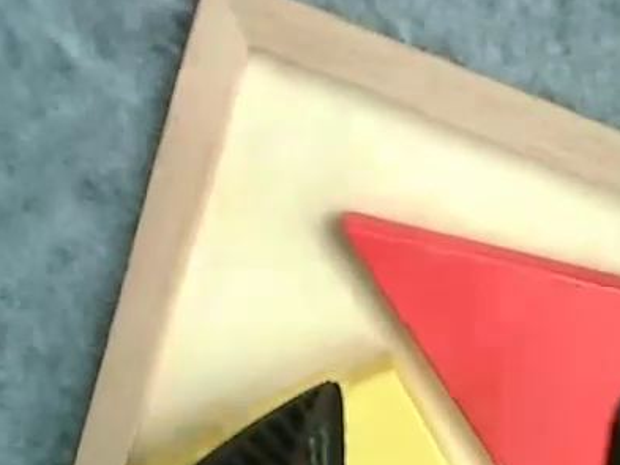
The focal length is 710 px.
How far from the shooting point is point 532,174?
13.9 cm

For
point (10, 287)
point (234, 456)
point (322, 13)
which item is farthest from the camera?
point (10, 287)

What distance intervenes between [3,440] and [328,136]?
3.92 inches

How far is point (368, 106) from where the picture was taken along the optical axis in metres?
0.137

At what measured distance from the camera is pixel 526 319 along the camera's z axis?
0.460 ft

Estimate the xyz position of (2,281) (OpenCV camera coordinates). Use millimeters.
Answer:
(-63, 10, 156)

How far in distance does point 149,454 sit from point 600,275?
0.343 feet

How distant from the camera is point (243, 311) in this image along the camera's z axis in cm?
15.1

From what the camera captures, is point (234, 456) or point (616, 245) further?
point (616, 245)

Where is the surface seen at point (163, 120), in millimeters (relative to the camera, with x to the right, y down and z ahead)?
(-28, -22, 144)

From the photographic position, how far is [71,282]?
155 millimetres

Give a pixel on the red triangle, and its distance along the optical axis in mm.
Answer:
(516, 350), 142 mm

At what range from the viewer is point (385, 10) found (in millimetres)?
135

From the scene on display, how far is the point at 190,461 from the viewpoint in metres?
0.159

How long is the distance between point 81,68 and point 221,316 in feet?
0.180

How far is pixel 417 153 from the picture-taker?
0.458 feet

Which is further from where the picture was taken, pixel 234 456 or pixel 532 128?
pixel 532 128

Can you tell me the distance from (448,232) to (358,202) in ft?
0.064
